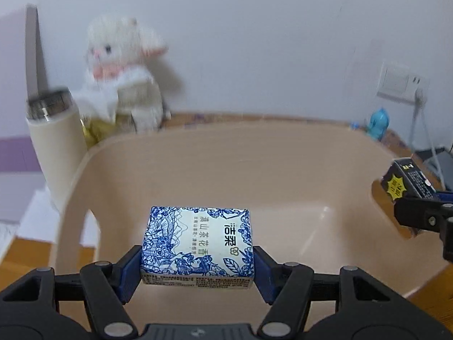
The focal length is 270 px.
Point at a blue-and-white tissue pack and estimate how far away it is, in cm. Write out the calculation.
Position in the image: (192, 247)
Edges: (142, 245), (252, 249)
Apparent size = √((252 - 142)² + (249 - 245)²) = 110 px
Actual size ≈ 6.1 cm
Depth = focal length × actual size / apparent size = 270 × 6.1 / 110 = 15.0 cm
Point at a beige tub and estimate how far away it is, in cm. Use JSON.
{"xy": [302, 178], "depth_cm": 28.4}
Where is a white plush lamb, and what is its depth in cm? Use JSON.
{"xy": [120, 85], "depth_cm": 40.4}
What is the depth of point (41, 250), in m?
0.283
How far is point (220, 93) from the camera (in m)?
0.558
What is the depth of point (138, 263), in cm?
13.5
